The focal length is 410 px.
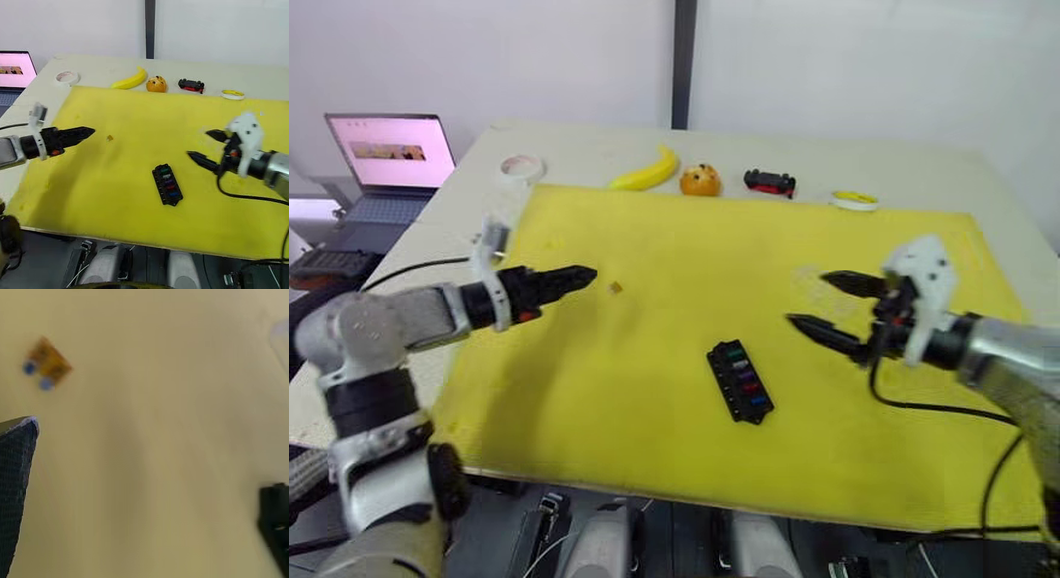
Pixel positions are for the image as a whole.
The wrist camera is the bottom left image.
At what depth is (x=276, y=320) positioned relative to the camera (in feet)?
1.452

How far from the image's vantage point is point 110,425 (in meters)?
0.198

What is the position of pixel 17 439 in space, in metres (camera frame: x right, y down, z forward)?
(-0.027, 0.001, 0.088)

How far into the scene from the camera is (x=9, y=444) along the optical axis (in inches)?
3.27

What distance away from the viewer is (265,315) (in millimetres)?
426

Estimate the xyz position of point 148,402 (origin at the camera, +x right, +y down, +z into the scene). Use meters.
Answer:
(0.002, -0.017, 0.227)

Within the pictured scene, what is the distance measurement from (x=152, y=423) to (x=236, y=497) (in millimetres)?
88

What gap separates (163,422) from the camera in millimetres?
232

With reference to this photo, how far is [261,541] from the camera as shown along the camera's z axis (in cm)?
28.0

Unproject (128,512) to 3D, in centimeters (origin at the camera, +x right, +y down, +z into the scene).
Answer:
(-0.7, 3.6, 19.1)

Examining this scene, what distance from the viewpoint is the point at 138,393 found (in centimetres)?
22.2

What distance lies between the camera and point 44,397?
0.174 metres

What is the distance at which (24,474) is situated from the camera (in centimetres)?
9.4
